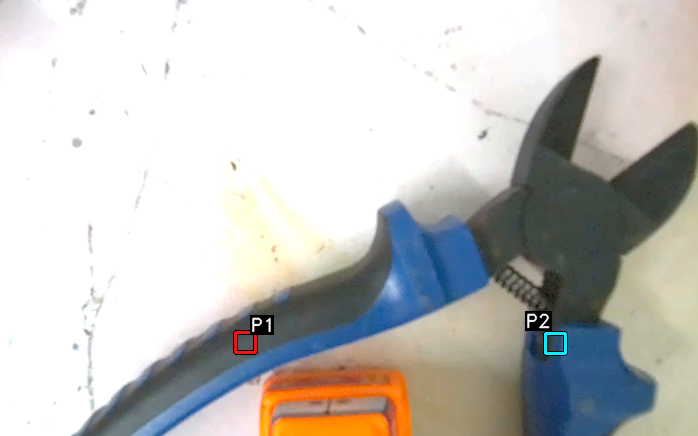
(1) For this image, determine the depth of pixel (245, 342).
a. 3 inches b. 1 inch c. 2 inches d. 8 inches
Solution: a.
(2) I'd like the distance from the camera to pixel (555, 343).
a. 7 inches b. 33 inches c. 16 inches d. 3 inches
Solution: d.
